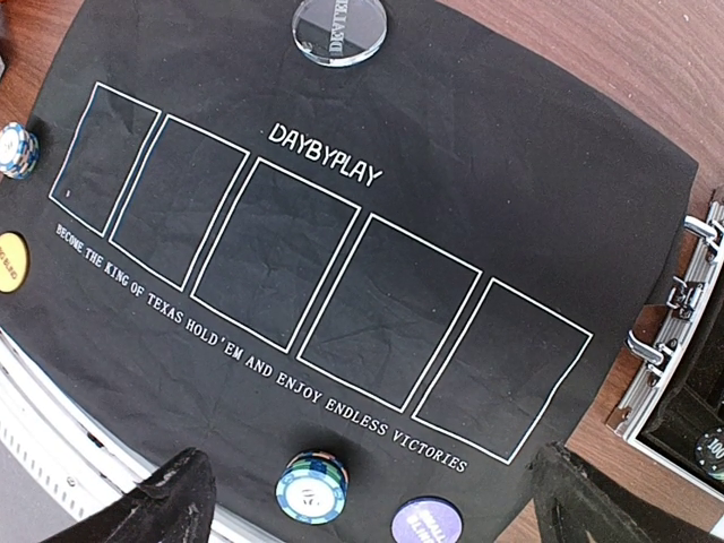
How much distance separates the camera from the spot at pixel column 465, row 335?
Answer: The camera is 0.214 m from the spot at pixel column 465, row 335.
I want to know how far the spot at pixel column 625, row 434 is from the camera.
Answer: It's 0.194 m away.
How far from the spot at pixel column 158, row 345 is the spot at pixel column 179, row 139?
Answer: ~0.135 m
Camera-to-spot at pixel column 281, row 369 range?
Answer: Roughly 0.222 m from the viewpoint.
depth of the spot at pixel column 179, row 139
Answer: Estimated at 0.220 m.
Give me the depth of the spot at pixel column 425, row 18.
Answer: It's 0.212 m away.
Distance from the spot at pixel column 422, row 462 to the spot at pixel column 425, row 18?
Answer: Around 0.284 m, point to point.
